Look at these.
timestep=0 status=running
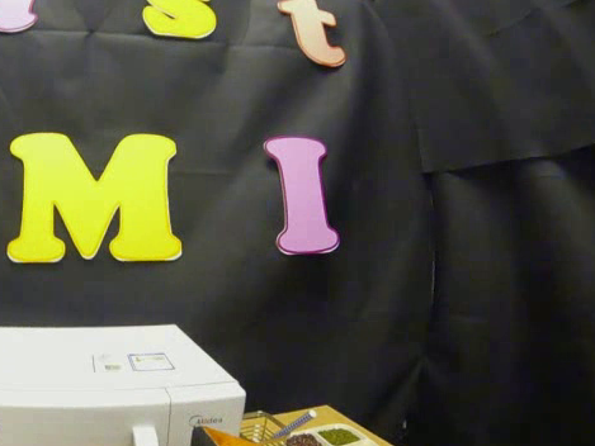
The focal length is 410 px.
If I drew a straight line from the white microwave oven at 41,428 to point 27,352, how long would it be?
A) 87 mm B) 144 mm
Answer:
B
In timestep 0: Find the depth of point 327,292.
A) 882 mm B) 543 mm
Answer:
A
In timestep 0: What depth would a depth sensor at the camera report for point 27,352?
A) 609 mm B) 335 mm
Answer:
B
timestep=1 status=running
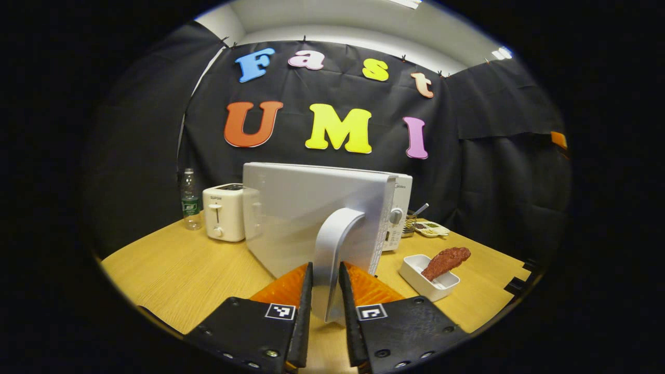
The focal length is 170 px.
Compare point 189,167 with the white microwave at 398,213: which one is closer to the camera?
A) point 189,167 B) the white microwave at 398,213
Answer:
B
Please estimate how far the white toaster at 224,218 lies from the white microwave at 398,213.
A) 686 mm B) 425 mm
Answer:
B
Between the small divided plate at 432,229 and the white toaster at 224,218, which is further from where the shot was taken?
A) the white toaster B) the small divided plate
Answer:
B
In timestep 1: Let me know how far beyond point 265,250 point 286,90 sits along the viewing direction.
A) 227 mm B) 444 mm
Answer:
B
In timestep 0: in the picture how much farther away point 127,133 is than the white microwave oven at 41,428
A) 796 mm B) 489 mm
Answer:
B
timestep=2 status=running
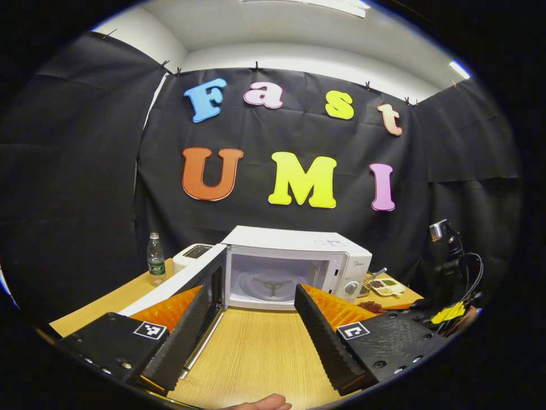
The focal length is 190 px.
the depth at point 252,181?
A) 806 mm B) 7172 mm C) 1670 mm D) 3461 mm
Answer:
A
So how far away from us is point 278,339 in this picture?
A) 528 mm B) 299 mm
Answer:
B
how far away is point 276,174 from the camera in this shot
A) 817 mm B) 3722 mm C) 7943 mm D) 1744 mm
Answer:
A
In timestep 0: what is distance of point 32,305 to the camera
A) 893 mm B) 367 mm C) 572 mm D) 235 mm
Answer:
C
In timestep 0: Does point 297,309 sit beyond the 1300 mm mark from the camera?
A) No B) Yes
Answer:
A
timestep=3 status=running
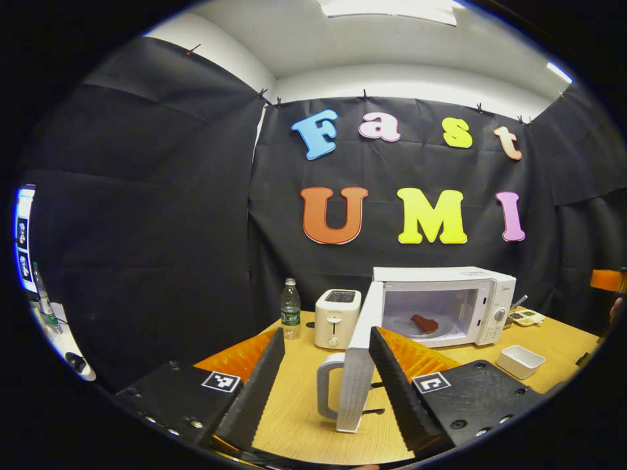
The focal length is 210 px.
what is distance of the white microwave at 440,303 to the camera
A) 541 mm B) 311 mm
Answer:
A
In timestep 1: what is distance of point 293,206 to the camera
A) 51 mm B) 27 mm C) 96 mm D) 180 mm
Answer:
D
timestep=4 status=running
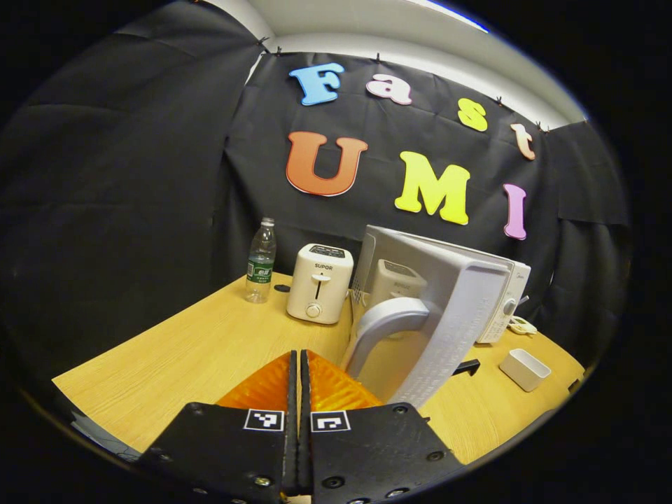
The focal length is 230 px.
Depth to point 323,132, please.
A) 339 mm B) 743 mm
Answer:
B
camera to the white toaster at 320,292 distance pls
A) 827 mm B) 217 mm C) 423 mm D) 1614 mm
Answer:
C
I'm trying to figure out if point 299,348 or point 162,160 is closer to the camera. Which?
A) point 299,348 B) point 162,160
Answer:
A
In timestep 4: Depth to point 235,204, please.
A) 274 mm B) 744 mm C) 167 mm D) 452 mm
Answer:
B
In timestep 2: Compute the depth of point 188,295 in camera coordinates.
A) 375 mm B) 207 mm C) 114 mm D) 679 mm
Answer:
C
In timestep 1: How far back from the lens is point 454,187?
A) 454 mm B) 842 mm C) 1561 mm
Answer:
B
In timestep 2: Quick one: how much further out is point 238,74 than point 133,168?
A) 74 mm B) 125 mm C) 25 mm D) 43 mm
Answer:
B
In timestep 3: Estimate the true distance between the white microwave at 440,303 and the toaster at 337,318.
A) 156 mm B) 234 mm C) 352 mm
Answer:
C
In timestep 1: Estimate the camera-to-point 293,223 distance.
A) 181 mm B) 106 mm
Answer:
A
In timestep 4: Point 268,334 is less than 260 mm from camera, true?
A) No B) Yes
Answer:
A
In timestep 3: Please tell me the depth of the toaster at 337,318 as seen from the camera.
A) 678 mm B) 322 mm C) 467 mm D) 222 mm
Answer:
C
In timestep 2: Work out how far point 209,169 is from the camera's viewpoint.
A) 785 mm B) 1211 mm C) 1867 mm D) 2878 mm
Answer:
A
